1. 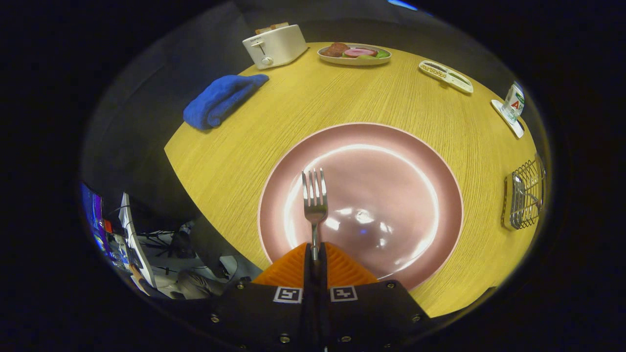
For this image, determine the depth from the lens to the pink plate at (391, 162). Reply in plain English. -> Close to 15.8 centimetres.
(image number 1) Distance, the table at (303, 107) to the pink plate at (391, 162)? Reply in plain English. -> Best guess: 17.0 centimetres.
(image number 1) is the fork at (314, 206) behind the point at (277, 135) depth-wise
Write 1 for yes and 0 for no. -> 0
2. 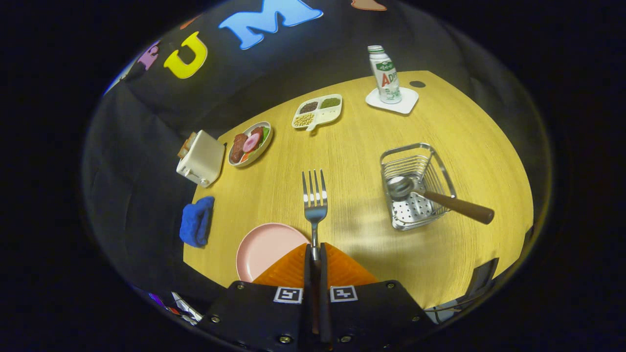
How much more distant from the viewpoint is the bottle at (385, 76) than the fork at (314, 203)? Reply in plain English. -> 11.3 centimetres.
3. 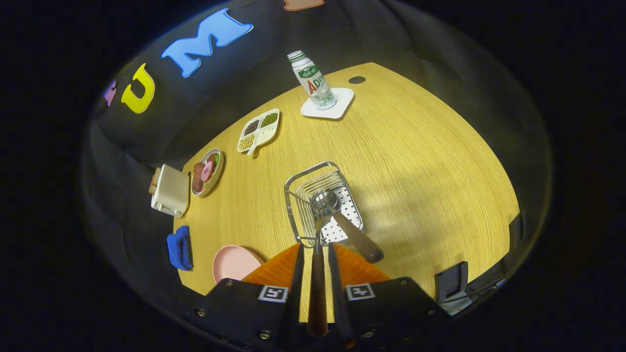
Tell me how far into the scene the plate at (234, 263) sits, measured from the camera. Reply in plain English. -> It's about 28.5 centimetres away.
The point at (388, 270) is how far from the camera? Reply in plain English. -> It's 18.3 centimetres away.
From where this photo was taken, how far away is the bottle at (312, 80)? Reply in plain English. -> It's 29.7 centimetres away.
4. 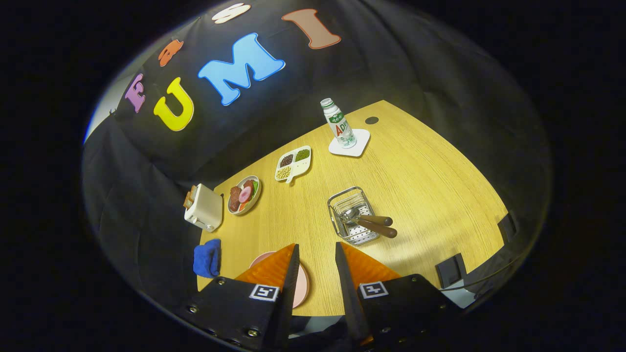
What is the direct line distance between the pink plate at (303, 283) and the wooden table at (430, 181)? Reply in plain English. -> Straight line: 40.6 centimetres.
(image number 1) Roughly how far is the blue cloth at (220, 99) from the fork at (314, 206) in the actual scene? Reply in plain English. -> Roughly 28.1 centimetres.
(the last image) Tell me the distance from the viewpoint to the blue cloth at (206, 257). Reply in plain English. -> Its depth is about 42.4 centimetres.
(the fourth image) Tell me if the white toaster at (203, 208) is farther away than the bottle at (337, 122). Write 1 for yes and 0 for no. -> 1
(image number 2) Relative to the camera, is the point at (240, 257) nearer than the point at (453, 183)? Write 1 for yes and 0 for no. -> 0
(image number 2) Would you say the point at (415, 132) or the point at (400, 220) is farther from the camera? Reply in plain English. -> The point at (415, 132), I'd say.
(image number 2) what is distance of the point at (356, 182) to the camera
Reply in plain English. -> The camera is 29.6 centimetres from the point at (356, 182).
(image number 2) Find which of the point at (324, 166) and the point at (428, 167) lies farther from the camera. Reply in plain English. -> The point at (324, 166), it's more distant.
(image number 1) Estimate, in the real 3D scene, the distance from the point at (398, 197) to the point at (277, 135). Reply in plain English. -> I'd say 18.0 centimetres.
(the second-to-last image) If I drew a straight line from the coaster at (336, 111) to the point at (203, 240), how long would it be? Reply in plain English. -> About 57.3 centimetres, straight-line.
